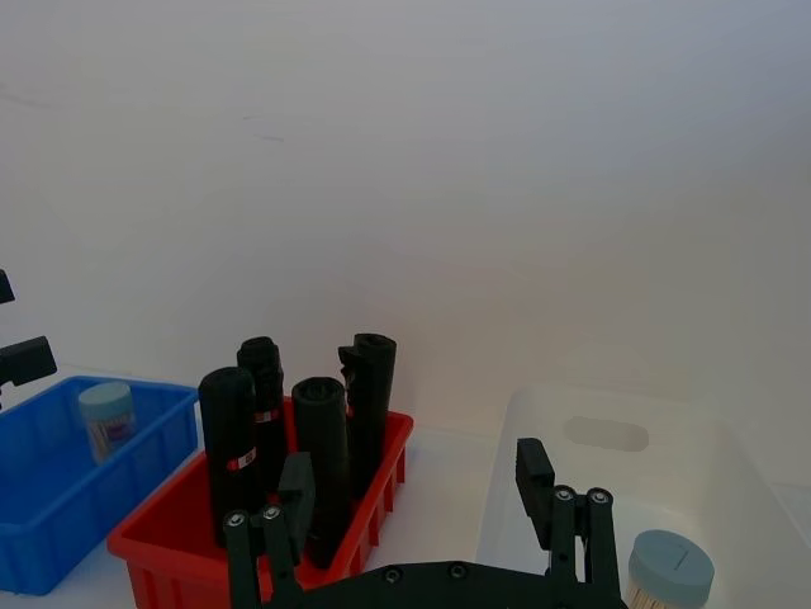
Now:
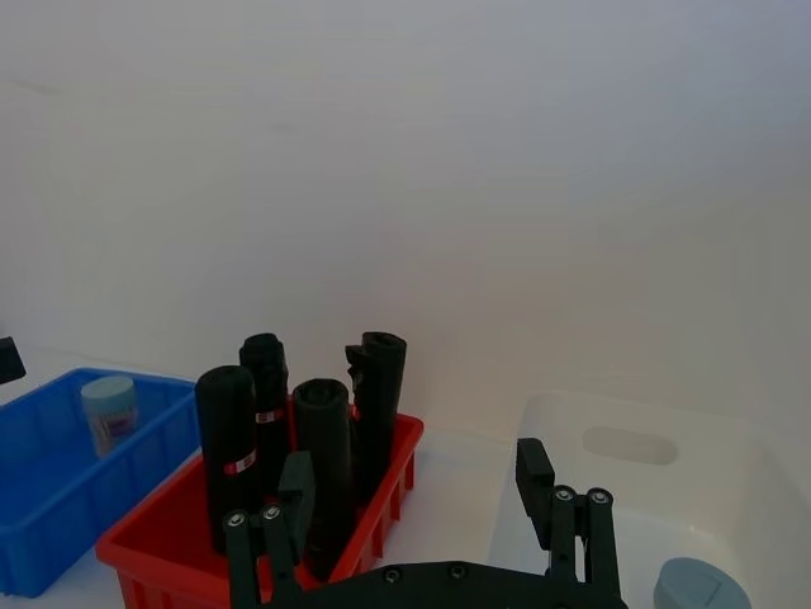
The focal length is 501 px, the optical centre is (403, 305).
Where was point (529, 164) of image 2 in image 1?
[507, 172]
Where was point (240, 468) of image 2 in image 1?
[241, 464]
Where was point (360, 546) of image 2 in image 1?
[357, 536]
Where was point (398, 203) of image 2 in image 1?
[385, 211]
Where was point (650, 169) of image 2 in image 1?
[619, 176]
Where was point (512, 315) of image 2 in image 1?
[495, 315]
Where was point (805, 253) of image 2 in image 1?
[760, 252]
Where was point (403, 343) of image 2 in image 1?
[393, 343]
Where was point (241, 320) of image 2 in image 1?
[233, 325]
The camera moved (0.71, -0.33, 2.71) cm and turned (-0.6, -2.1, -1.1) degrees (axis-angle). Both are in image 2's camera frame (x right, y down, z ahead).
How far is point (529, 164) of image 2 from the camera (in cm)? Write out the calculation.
Match in image 1: (507, 172)
Lens distortion: small
Corrected for the turn = (507, 172) rotated by (0.6, 2.1, 1.1) degrees = (529, 167)
Parallax in y = 167 - 164 = 3 px, too small to triangulate
Depth by eye: about 49.1 cm
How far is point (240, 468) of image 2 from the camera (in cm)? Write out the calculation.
Match in image 1: (241, 464)
Lens distortion: small
Corrected for the turn = (241, 464) rotated by (0.6, 2.1, 1.1) degrees = (259, 454)
Parallax in x = 259 - 240 = 19 px
Pixels from centre = 259 - 403 = -144 px
Depth = (focal length * move right - pixels from centre * move ahead) / parallax = (501 * 0.71 - (-144) * 2.71) / 19 = (355.71 - (-390.24)) / 19 = 745.95 / 19 = 39.3 cm
